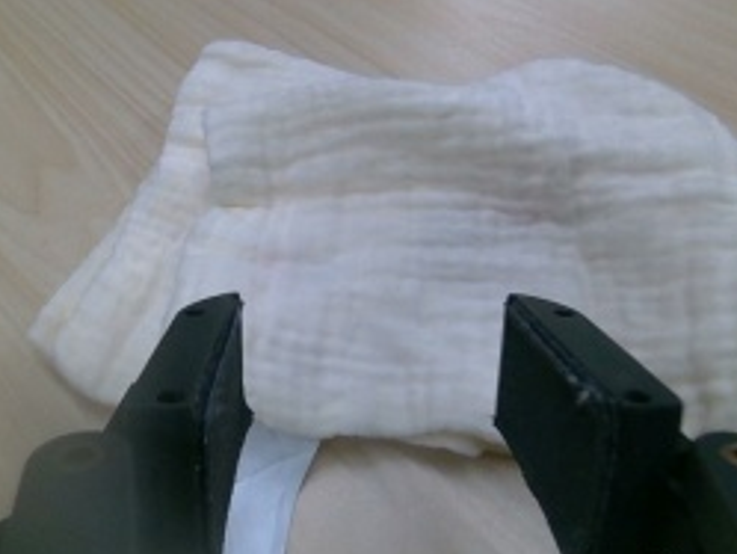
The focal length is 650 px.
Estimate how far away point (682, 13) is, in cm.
24.8
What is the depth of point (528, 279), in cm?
17.5
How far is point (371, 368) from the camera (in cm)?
17.6
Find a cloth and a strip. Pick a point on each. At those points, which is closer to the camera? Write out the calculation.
Cloth: at (475, 247), depth: about 18.0 cm
Strip: at (258, 519), depth: about 16.0 cm
Comparison: 16.0 < 18.0
Closer: strip
